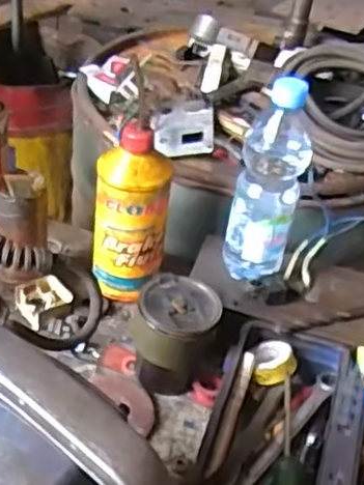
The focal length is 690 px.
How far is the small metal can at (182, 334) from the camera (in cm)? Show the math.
Edges: (174, 274), (174, 395)
True size: about 13.1 cm
Size in the image = 395 - 274 = 121 px
Depth = focal length * true size / size in the image = 690 * 13.1 / 121 = 74.7 cm
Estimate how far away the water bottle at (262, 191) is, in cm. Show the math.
Edges: (291, 75), (251, 281)
True size: about 22.2 cm
Size in the image = sqrt((291 - 251)^2 + (281 - 75)^2) = 210 px
Depth = focal length * true size / size in the image = 690 * 22.2 / 210 = 72.9 cm
